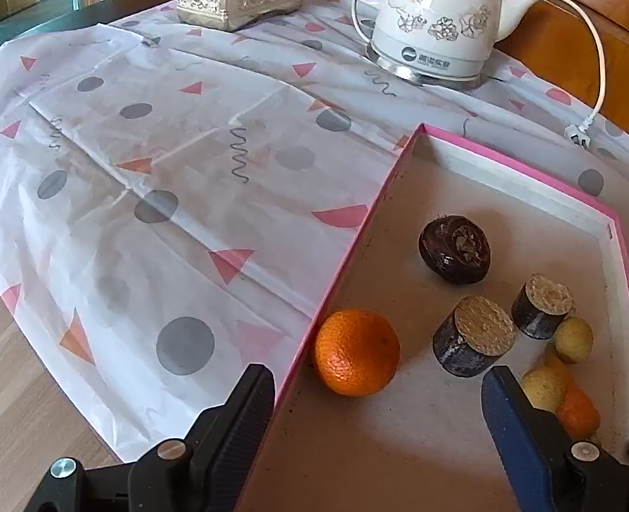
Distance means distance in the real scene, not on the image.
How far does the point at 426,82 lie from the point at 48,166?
39.5cm

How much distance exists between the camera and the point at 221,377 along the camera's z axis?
0.175 metres

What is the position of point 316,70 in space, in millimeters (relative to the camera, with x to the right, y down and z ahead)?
(-3, -197, 388)

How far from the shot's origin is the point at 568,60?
40.5 cm

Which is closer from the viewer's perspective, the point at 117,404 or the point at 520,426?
the point at 520,426

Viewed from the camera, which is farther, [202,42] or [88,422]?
[202,42]

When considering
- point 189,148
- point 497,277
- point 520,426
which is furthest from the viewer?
point 189,148

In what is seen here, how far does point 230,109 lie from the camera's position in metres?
0.325

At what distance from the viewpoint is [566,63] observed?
40.9 centimetres

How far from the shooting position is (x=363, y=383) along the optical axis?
0.495ft

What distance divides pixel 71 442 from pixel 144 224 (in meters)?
0.136

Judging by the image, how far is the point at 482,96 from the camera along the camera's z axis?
413 millimetres

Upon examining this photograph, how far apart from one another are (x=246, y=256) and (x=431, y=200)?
13.6 cm

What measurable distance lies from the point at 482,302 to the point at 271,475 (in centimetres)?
12.9

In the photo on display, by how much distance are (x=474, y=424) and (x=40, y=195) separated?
1.032 feet

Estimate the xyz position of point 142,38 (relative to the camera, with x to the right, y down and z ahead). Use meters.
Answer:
(-0.232, -0.276, 0.421)

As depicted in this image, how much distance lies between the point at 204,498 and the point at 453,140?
0.291 m

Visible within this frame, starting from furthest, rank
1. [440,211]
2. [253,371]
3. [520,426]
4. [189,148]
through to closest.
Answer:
[189,148], [440,211], [253,371], [520,426]

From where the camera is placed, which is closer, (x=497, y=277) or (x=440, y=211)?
(x=497, y=277)

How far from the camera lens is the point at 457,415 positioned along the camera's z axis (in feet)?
0.557

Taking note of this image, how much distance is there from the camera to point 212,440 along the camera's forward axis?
7.9 centimetres

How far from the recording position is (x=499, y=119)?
1.157ft

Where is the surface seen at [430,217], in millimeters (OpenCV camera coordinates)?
(77, -26, 257)
